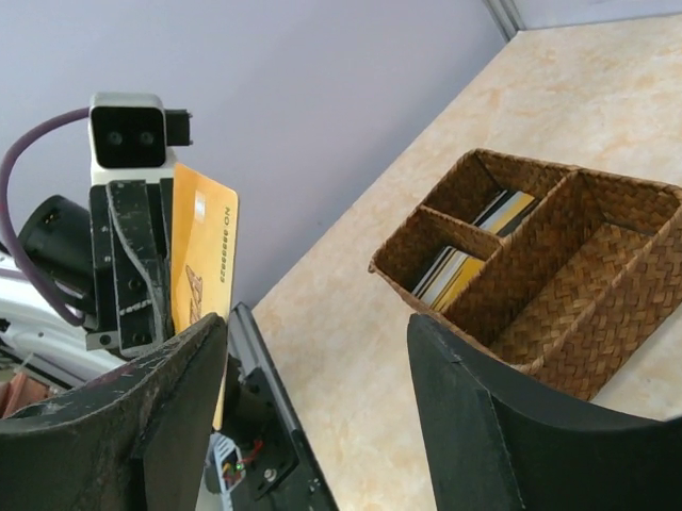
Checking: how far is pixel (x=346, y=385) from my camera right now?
55.4 cm

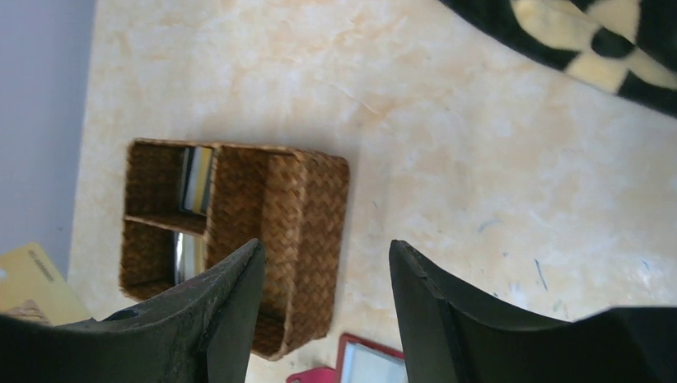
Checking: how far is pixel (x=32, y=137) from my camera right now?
60.5 cm

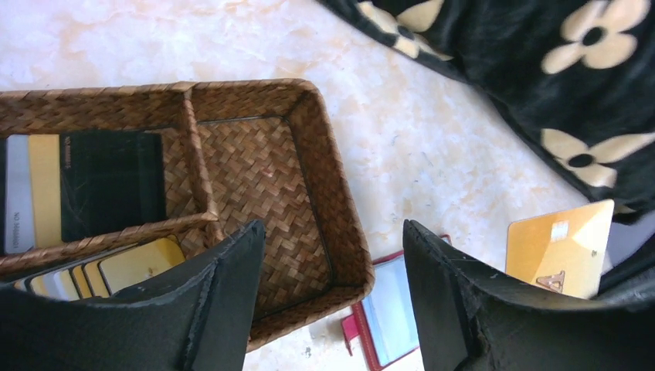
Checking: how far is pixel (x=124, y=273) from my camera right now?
24.6 cm

